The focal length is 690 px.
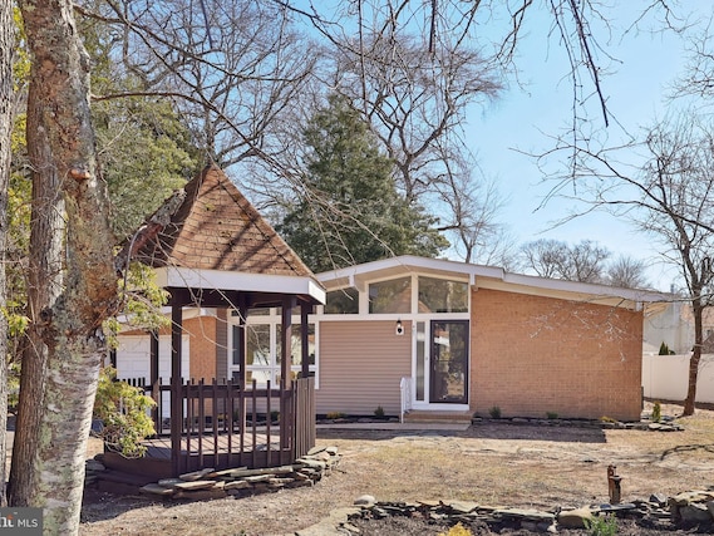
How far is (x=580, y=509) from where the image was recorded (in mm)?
6068

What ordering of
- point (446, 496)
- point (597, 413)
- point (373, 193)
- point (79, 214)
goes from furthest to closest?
point (373, 193)
point (597, 413)
point (446, 496)
point (79, 214)

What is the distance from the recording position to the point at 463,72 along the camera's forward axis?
4.14 meters

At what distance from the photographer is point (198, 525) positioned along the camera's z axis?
622cm

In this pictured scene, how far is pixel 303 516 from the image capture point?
21.4 feet

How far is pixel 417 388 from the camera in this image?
15.4 metres

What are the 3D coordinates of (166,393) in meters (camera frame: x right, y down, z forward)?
(-4.37, 2.87, 15.81)

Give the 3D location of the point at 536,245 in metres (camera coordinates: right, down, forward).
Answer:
(10.41, -1.31, 40.05)

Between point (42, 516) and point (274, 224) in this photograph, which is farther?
point (274, 224)

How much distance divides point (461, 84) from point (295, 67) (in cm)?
504

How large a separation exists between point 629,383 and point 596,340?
1085 mm

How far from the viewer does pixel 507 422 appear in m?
14.5

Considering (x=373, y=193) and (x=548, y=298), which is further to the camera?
(x=373, y=193)

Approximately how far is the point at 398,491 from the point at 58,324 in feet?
17.7

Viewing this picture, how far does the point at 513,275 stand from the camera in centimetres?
1447

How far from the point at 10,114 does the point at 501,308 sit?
12.0 meters

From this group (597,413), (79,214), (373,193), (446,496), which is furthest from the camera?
(373,193)

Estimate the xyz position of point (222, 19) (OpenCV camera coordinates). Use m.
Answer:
(-1.44, -2.67, 7.42)

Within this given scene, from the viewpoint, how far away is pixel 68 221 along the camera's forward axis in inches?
123

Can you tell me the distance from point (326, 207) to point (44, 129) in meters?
1.80

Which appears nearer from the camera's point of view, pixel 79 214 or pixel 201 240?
pixel 79 214

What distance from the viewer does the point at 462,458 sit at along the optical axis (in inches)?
389

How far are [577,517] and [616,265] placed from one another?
37.2m
